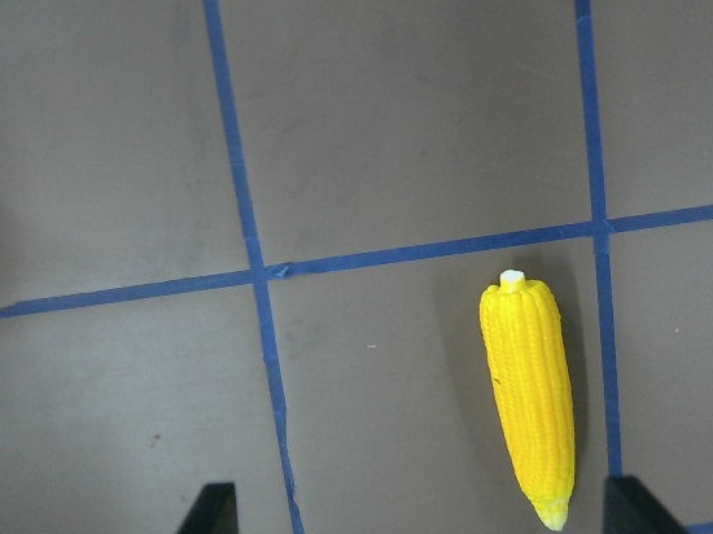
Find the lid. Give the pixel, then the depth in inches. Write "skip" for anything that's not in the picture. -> skip
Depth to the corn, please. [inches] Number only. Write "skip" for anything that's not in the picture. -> 14.8
